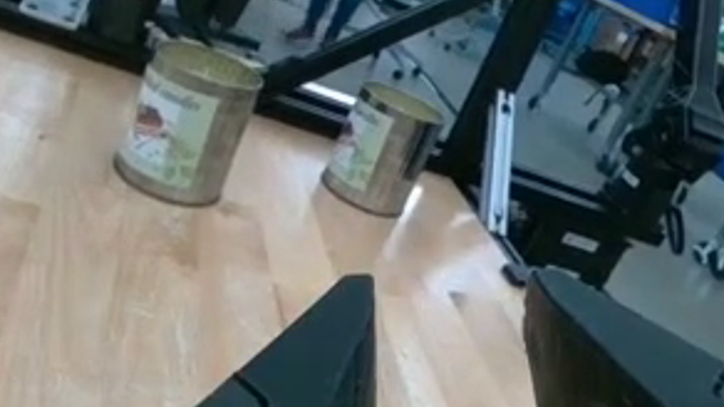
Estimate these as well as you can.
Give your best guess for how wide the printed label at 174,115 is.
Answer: 4.7 centimeters
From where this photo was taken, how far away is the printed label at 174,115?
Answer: 51.2 centimeters
